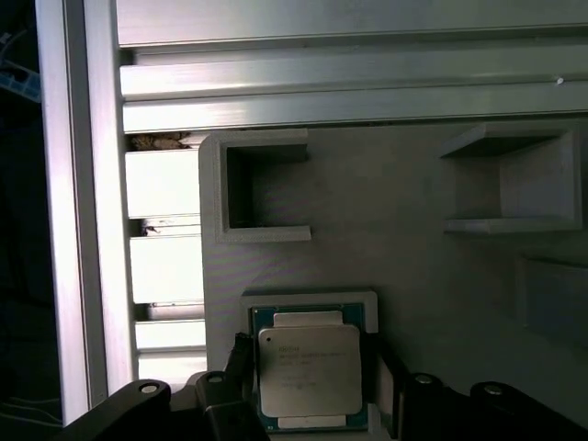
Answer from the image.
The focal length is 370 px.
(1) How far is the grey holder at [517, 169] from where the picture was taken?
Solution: 14.9 cm
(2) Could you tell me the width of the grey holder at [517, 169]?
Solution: 4.6 cm
